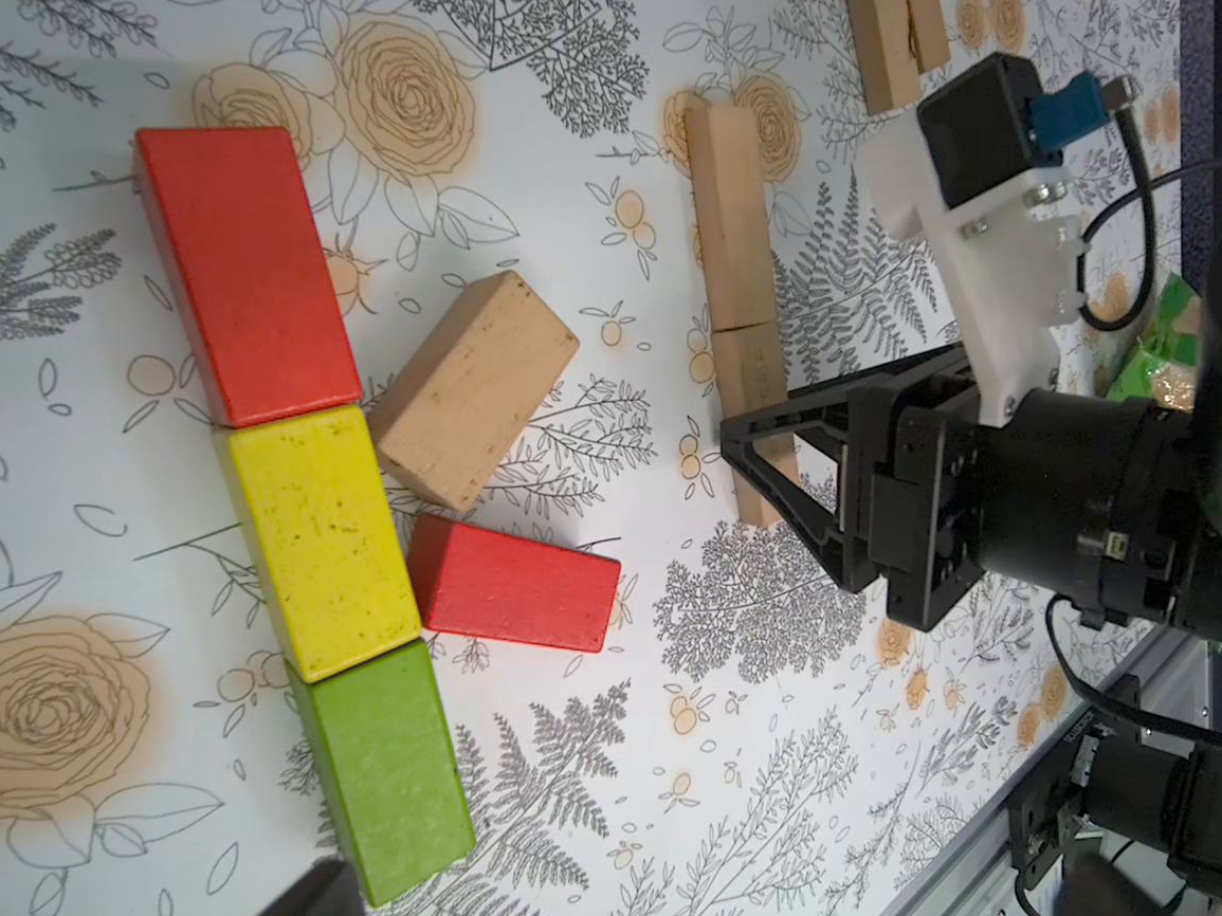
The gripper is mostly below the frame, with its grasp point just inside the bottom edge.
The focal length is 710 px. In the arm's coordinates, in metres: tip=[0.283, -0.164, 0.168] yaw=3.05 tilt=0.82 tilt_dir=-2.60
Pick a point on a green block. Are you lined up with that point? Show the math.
Green block: at (394, 769)
Going straight down, the gripper lands at: (398, 685)
Gap right in the image ≈ -0.001 m
Gap up in the image ≈ -0.021 m
Image right, in the arm's axes = (cos(yaw), sin(yaw)) = (cos(3.05), sin(3.05)) = (-0.996, 0.091)
Image up, in the arm's axes = (-sin(yaw), cos(yaw)) = (-0.091, -0.996)
Move = gap right * image right + gap up * image up = -0.001 * (-0.996, 0.091) + (-0.021) * (-0.091, -0.996) = (0.003, 0.021) m
Goal = tip + move = (0.283, -0.164) + (0.003, 0.021) = (0.286, -0.143) m
Distance to move = sqrt(0.003^2 + 0.021^2) = 0.021 m
Lined up (within 0.02 m)? 0.021 >= 0.02, so no
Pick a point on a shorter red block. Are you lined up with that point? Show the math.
Shorter red block: at (513, 588)
Going straight down, the gripper lands at: (398, 685)
Gap right in the image ≈ 0.032 m
Gap up in the image ≈ 0.020 m
Image right, in the arm's axes = (cos(yaw), sin(yaw)) = (cos(3.05), sin(3.05)) = (-0.996, 0.091)
Image up, in the arm's axes = (-sin(yaw), cos(yaw)) = (-0.091, -0.996)
Move = gap right * image right + gap up * image up = 0.032 * (-0.996, 0.091) + 0.020 * (-0.091, -0.996) = (-0.034, -0.017) m
Goal = tip + move = (0.283, -0.164) + (-0.034, -0.017) = (0.249, -0.181) m
Distance to move = sqrt((-0.034)^2 + (-0.017)^2) = 0.038 m
Lined up (within 0.02 m)? 0.038 >= 0.02, so no
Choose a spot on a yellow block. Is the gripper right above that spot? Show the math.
Yellow block: at (322, 539)
Going straight down, the gripper lands at: (398, 685)
Gap right in the image ≈ -0.018 m
Gap up in the image ≈ 0.036 m
Image right, in the arm's axes = (cos(yaw), sin(yaw)) = (cos(3.05), sin(3.05)) = (-0.996, 0.091)
Image up, in the arm's axes = (-sin(yaw), cos(yaw)) = (-0.091, -0.996)
Move = gap right * image right + gap up * image up = -0.018 * (-0.996, 0.091) + 0.036 * (-0.091, -0.996) = (0.015, -0.037) m
Goal = tip + move = (0.283, -0.164) + (0.015, -0.037) = (0.298, -0.201) m
Distance to move = sqrt(0.015^2 + (-0.037)^2) = 0.040 m
Lined up (within 0.02 m)? 0.040 >= 0.02, so no
